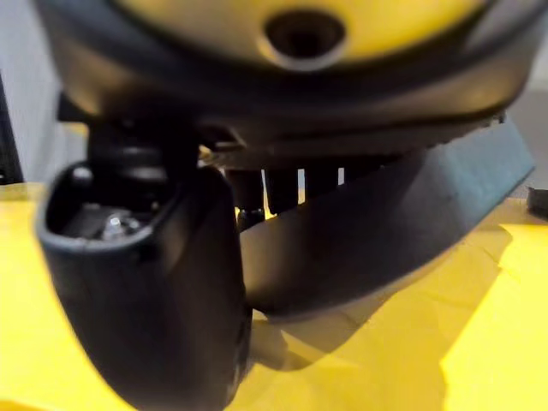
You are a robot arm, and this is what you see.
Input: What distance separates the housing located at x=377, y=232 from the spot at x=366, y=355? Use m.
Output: Approximately 0.067 metres.
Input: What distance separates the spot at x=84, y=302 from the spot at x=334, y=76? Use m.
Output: Approximately 0.059 metres.
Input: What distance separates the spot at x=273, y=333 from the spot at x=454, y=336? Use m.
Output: Approximately 0.085 metres.
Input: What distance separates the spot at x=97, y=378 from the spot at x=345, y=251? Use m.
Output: Approximately 0.102 metres.
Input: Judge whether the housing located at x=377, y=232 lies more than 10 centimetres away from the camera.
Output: Nope.
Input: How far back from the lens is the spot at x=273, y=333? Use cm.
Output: Approximately 12.0 centimetres.
